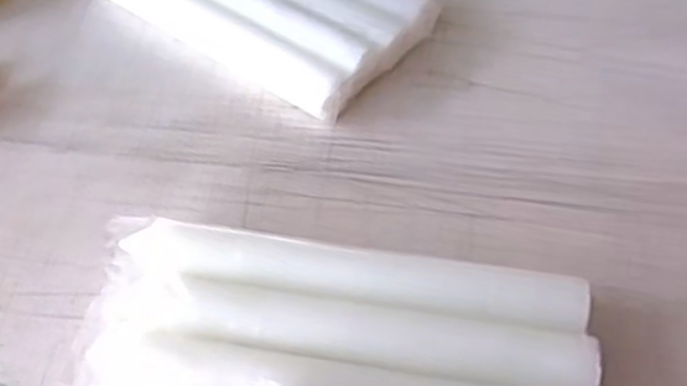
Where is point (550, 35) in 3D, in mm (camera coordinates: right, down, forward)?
(128, -99, 479)

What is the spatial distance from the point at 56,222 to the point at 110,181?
0.122 ft

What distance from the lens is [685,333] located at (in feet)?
1.18

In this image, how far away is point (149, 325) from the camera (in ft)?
1.05

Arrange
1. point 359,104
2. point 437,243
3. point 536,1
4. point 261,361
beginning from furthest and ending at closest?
point 536,1 > point 359,104 > point 437,243 > point 261,361

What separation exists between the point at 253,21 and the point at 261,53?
2.6 centimetres

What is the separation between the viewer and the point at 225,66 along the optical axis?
17.80 inches

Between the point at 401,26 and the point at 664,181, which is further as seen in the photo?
the point at 401,26

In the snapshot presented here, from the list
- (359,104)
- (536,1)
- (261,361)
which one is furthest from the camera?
(536,1)

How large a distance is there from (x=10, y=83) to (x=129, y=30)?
8.3 cm

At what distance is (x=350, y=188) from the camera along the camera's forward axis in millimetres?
408

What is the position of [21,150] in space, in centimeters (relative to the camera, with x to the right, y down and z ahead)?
(-18.7, -2.5, 41.7)

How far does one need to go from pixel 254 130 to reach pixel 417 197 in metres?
0.10

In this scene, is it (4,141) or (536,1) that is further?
(536,1)

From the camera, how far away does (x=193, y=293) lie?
33.1 cm

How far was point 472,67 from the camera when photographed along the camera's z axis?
460mm

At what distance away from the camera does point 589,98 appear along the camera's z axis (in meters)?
0.44

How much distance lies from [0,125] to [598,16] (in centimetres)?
37.8

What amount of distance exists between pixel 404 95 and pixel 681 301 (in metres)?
0.18

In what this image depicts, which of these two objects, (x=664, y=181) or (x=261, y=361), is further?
(x=664, y=181)

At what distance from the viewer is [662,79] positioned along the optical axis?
44.8 cm

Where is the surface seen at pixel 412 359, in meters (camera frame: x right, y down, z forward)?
(0.028, 0.070, 0.322)

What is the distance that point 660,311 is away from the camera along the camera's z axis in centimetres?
36.5
